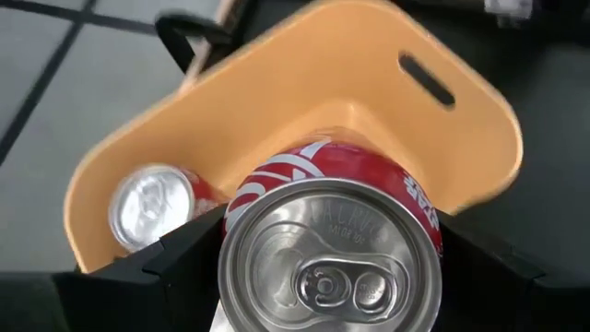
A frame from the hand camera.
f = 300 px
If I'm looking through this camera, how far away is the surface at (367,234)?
Approximately 0.08 m
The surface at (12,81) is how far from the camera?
Approximately 1.37 m
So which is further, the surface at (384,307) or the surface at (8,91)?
The surface at (8,91)
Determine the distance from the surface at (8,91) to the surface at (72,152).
Approximately 0.48 m
